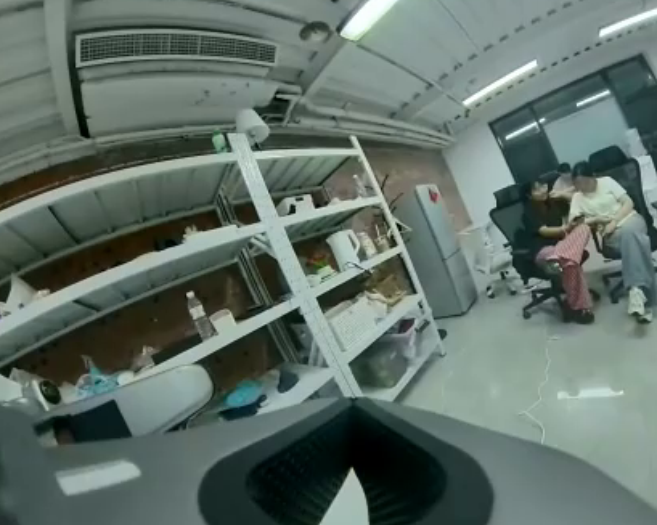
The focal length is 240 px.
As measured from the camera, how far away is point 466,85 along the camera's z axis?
2.740 meters

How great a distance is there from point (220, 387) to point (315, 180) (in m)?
1.772

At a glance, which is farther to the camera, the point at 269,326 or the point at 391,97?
the point at 391,97

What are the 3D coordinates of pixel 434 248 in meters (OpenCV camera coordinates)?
(1.077, -0.159, 2.332)

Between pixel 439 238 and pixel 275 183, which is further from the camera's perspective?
pixel 439 238

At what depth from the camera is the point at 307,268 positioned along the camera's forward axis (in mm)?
1659

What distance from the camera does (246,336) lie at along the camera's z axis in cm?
160.6

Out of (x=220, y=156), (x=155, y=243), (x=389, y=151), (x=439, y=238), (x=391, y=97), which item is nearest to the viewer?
(x=155, y=243)

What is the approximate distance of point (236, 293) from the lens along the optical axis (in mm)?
1660

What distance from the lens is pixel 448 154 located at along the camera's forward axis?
435.9cm

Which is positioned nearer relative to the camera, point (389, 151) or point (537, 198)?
point (537, 198)

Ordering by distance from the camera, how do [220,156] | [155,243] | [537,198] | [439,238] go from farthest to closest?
[439,238]
[537,198]
[220,156]
[155,243]

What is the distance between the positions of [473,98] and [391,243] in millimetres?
2656

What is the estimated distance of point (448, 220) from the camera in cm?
251.7

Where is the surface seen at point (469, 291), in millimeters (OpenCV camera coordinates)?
(1589, 313, 2447)

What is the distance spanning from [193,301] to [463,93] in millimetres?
4241

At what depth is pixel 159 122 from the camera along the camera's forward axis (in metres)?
1.463

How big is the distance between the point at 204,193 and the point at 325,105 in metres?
1.891

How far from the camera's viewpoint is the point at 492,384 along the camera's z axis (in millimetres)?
1177

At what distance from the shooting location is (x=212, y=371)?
1.421m

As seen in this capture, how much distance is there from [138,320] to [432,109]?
4.504 metres

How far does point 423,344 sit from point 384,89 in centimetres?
291.1

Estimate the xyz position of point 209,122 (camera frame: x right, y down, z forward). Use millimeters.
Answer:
(-950, -1105, 1721)
